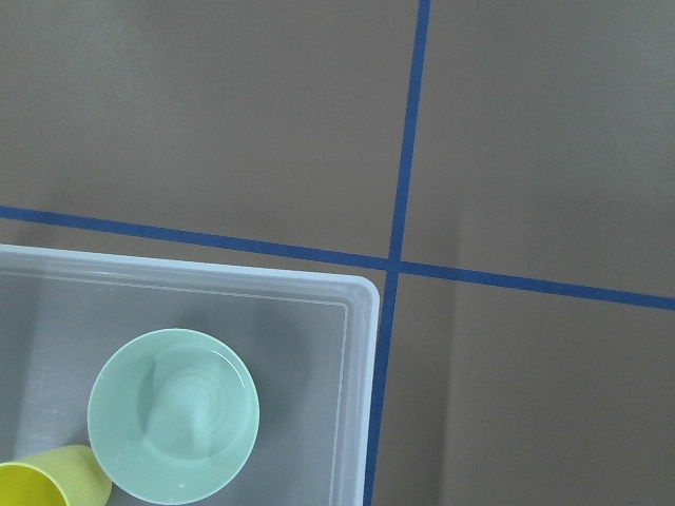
[request] The mint-green bowl: more than 90 cm from the lens or not? Reply YES or NO. (Use "n/a" if it's out of view.)
[reply] NO.
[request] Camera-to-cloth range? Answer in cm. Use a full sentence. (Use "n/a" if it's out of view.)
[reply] n/a
[request] Tell me how far it is between point [167, 198] and point [197, 35]. Answer in cm. Use a full sentence.
[reply] The real-world distance between point [167, 198] and point [197, 35] is approximately 14.4 cm.
